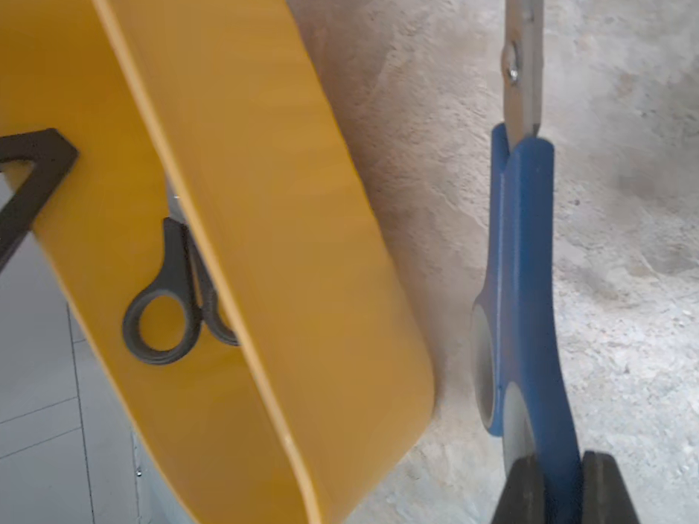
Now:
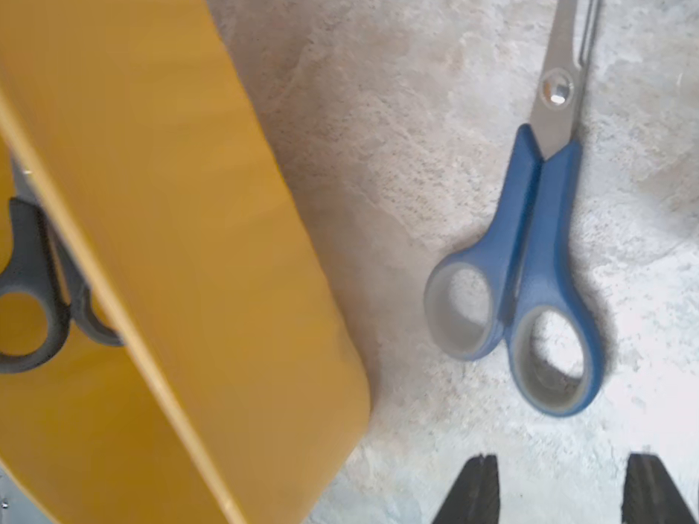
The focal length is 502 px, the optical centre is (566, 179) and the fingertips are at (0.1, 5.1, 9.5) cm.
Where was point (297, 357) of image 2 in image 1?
[378, 356]
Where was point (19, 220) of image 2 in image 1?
[169, 236]
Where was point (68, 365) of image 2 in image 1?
[199, 363]
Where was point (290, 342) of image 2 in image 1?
[372, 341]
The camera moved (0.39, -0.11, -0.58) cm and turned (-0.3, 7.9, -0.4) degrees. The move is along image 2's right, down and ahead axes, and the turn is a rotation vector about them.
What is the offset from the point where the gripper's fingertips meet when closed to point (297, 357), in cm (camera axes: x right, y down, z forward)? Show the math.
In image 1: (378, 356)
Lens distortion: small
Without the rotation = (378, 356) rotated by (0.3, -7.9, 0.4) degrees = (293, 363)
Parallax in y = 363 - 357 = 6 px, too small to triangulate
Estimated depth ≈ 16.7 cm
Right of the camera ≈ -8.9 cm
Down from the camera ≈ 5.5 cm
Offset = (right, down, depth) - fingertips = (-8.9, 5.5, 16.7) - (0.1, 5.1, 9.5) = (-9.0, 0.4, 7.2) cm
Would the fingertips close on that exact spot? no
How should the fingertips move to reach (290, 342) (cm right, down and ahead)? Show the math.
In image 1: (372, 341)
Lens distortion: small
Without the rotation = (372, 341) rotated by (0.3, -7.9, 0.4) degrees = (287, 347)
Parallax in y = 347 - 342 = 5 px, too small to triangulate
Estimated depth ≈ 16.5 cm
Right of the camera ≈ -9.1 cm
Down from the camera ≈ 5.0 cm
Offset = (right, down, depth) - fingertips = (-9.1, 5.0, 16.5) - (0.1, 5.1, 9.5) = (-9.2, -0.1, 7.0) cm
Would the fingertips close on that exact spot? no
